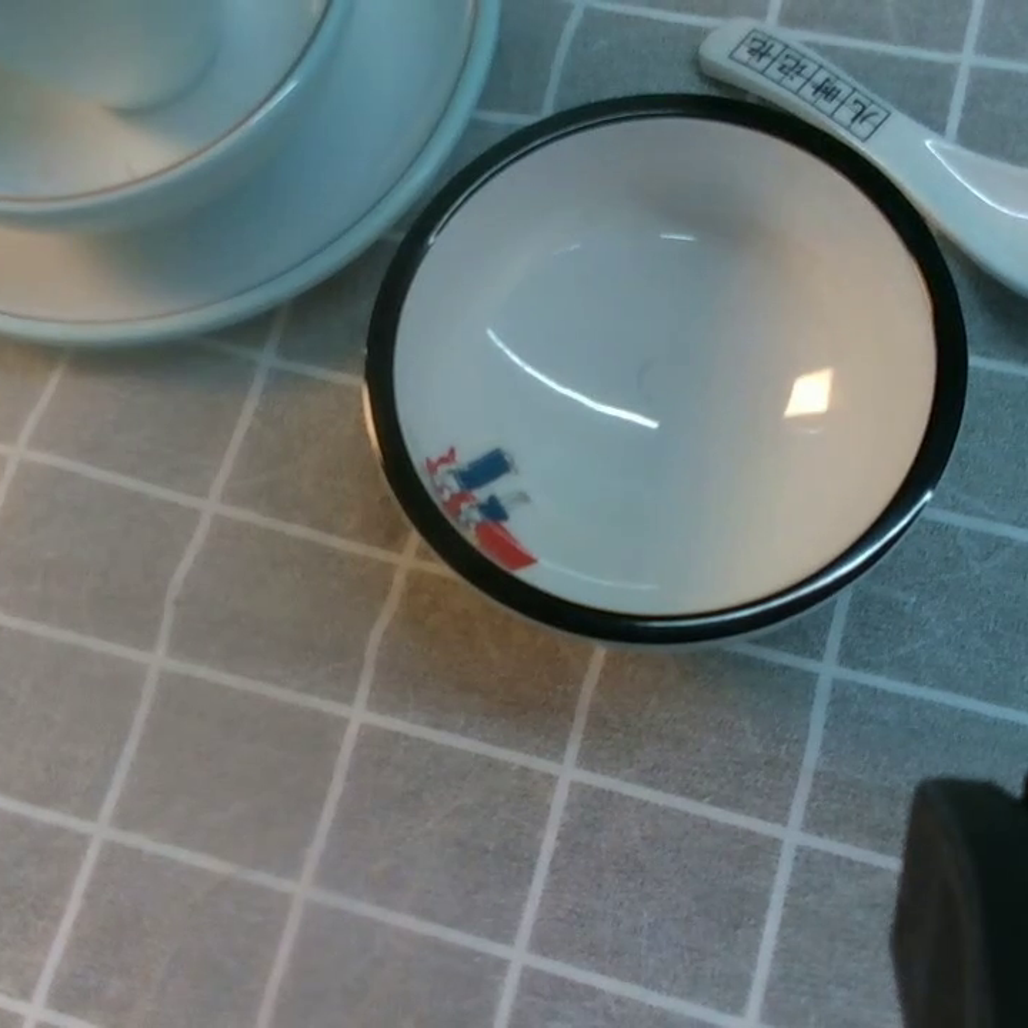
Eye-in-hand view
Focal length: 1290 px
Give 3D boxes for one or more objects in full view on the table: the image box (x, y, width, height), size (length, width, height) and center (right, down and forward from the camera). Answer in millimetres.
- white bowl with black rim: [367, 96, 600, 549], [109, 109, 53], [30, -23, 271] mm

